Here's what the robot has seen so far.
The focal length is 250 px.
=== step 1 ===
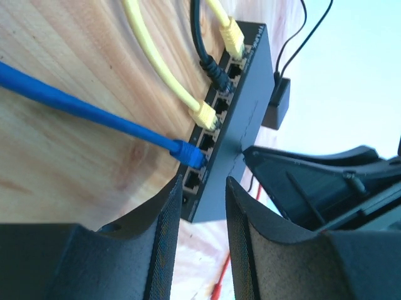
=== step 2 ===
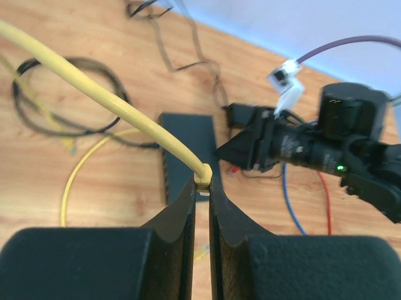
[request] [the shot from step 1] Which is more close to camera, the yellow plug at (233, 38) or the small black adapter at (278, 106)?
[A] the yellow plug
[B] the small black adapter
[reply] [A] the yellow plug
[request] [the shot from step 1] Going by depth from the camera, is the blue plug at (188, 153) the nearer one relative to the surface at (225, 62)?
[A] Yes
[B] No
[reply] [A] Yes
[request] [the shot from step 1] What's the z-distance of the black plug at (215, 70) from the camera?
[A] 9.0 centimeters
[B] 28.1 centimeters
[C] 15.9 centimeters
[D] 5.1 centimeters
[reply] [C] 15.9 centimeters
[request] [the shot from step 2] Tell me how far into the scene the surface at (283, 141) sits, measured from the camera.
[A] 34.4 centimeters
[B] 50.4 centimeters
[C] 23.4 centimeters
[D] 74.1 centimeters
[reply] [A] 34.4 centimeters
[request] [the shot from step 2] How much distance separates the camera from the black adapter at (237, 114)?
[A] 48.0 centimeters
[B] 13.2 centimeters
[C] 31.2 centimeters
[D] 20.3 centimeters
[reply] [A] 48.0 centimeters
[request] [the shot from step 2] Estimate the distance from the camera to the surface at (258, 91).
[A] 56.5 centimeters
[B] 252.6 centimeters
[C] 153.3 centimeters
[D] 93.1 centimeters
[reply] [A] 56.5 centimeters
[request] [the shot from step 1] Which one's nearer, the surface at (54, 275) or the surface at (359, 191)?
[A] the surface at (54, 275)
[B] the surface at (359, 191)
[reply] [A] the surface at (54, 275)
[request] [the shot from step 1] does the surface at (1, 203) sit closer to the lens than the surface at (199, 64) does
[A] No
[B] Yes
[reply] [B] Yes
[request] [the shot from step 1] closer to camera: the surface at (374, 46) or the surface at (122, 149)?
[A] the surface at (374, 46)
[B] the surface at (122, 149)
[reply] [B] the surface at (122, 149)
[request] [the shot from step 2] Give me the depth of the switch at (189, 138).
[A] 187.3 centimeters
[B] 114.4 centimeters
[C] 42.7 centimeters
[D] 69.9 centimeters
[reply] [C] 42.7 centimeters
